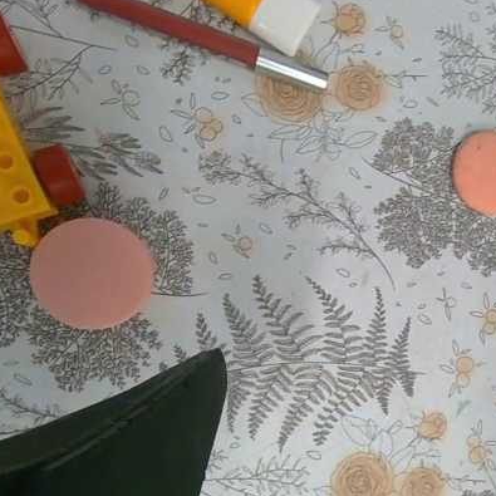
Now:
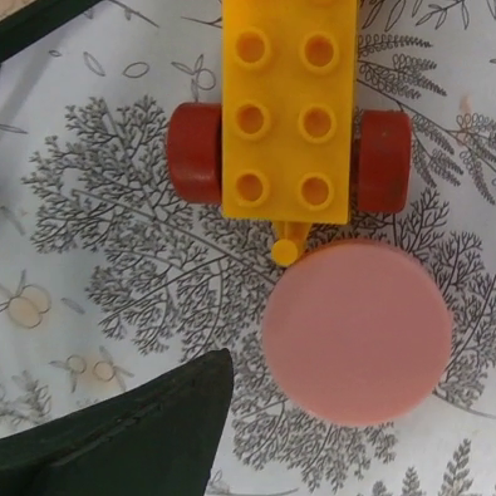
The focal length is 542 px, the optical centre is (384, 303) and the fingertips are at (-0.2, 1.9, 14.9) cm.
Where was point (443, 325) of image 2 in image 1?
[148, 252]
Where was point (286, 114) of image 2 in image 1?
out of view
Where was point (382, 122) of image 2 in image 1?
[46, 152]
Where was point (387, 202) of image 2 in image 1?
[71, 192]
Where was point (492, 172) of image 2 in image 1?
[132, 160]
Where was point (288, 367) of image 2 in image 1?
[60, 306]
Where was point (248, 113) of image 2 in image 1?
out of view
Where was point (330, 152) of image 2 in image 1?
[20, 173]
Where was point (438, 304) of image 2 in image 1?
[138, 241]
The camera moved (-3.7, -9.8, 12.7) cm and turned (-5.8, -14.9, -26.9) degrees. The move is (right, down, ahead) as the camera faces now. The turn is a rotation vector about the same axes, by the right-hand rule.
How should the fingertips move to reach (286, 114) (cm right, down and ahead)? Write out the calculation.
Same point in image 1: out of view, so can't triangulate
Depth ≈ 13.0 cm
Right of the camera = (x − centre x) × depth / focal length = (286 − 384) × 13.0 / 542 = -2.4 cm
Down from the camera = (y − centre y) × depth / focal length = (114 − 303) × 13.0 / 542 = -4.5 cm
Offset = (right, down, depth) − fingertips = (-2.4, -4.5, 13.0) − (-0.2, 1.9, 14.9) = (-2.2, -6.4, -1.9) cm
Is that point where the fingertips would close? no
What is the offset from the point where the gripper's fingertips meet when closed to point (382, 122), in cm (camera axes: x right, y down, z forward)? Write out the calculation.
Same point in image 1: (46, 152)
Lens distortion: small
Without the rotation = (46, 152) rotated by (5.8, 14.9, 26.9) degrees = (310, 11)
Shift in y = 11 − 122 = -111 px
Pixels from centre = 11 − 303 = -292 px
Depth = (focal length × move down − pixels from centre × move ahead) / shift = (542 × (-9.8) − (-292) × 12.7) / (-111) = (-5311.6 − (-3708.4)) / (-111) = -1603.2 / (-111) = 14.4 cm
Right of the camera = (x − centre x) × depth / focal length = (382 − 384) × 14.4 / 542 = -0.1 cm
Down from the camera = (y − centre y) × depth / focal length = (122 − 303) × 14.4 / 542 = -4.8 cm
Offset = (right, down, depth) − fingertips = (-0.1, -4.8, 14.4) − (-0.2, 1.9, 14.9) = (0.1, -6.7, -0.5) cm
Is that point where the fingertips would close? no
